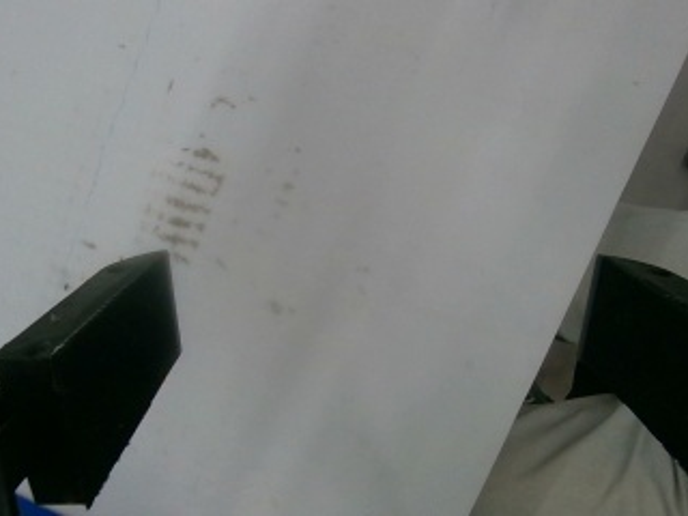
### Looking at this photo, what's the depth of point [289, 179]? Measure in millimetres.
284 millimetres.

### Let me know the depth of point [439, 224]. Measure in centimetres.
28.3 centimetres.

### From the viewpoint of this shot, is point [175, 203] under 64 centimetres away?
Yes.

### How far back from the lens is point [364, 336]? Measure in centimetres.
28.8 centimetres.

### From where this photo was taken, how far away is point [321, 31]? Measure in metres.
0.279 metres.

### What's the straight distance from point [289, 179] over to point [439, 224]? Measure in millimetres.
95 millimetres.

